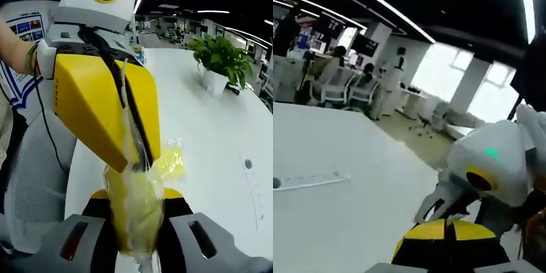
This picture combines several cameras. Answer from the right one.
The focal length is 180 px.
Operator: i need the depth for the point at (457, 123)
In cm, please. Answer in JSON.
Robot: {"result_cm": 480.0}
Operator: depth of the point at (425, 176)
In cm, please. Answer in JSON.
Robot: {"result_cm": 76.4}
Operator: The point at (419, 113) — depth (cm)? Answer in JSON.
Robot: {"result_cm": 483.0}
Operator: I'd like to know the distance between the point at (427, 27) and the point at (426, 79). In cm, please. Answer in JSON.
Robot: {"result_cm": 171.0}
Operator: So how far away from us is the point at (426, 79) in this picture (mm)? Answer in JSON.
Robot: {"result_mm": 5454}
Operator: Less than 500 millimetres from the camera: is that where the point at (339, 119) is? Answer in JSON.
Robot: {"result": false}
